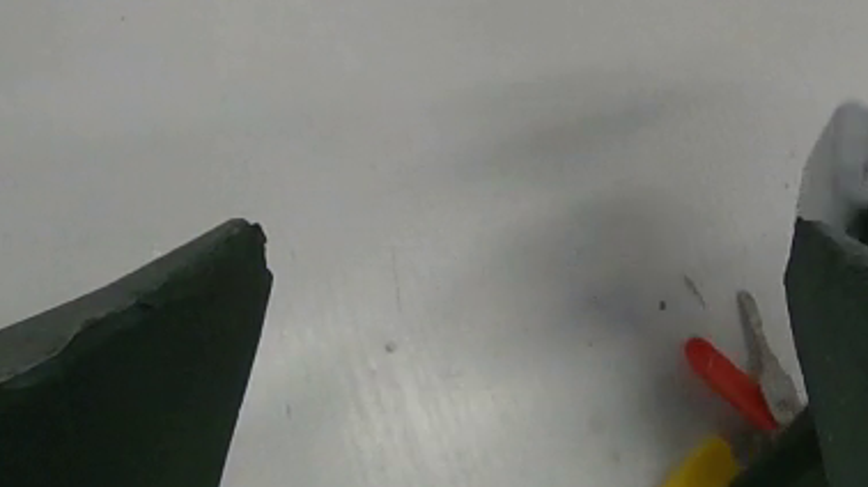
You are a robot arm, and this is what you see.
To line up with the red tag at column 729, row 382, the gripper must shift right.
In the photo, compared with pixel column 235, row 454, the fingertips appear higher.
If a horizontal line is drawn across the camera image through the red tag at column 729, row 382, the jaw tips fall above it.
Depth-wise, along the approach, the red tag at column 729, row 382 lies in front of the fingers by 0.06 meters.
